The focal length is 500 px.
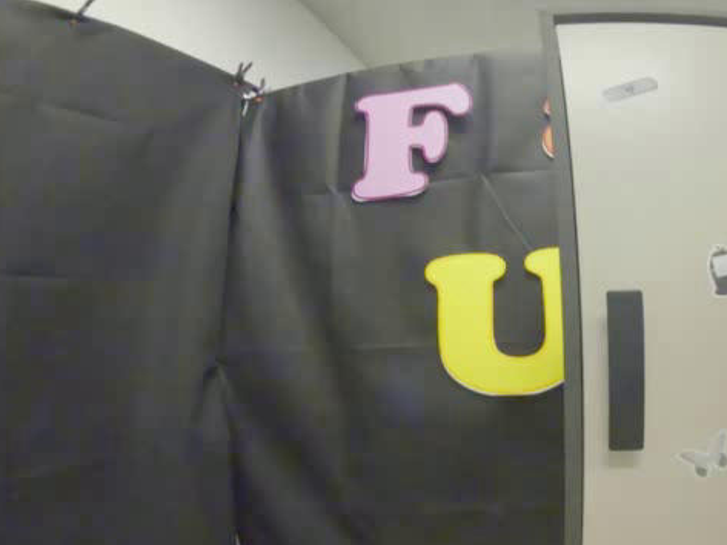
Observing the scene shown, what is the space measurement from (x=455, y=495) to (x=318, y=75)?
2356 mm

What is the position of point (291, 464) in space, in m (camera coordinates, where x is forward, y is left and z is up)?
(1.027, 0.184, -0.477)

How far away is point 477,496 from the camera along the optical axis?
867 mm

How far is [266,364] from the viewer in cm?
107.7

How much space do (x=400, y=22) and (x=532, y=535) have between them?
2.84 m

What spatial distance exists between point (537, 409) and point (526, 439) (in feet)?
0.24

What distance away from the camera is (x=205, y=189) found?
1.20m

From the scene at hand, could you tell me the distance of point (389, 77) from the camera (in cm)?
119.2

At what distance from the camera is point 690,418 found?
330mm

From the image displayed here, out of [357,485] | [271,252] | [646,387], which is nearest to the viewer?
[646,387]

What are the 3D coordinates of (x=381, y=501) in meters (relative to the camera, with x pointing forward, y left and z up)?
(0.956, -0.017, -0.554)

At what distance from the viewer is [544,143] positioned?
0.98 metres

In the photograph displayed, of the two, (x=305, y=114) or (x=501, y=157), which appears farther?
(x=305, y=114)

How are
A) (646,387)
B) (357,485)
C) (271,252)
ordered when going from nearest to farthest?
(646,387)
(357,485)
(271,252)

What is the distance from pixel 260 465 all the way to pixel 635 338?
3.107 feet

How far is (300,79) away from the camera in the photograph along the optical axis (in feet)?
7.56

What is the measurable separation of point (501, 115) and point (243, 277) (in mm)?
725

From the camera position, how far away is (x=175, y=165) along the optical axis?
3.754 ft

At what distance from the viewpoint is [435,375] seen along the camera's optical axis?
3.134 feet

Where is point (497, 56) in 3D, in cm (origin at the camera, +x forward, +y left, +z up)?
(108.6, -28.6, 62.5)

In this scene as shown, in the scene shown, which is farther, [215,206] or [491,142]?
[215,206]

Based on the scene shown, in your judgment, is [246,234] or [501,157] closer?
[501,157]

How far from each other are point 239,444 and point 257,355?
241 mm
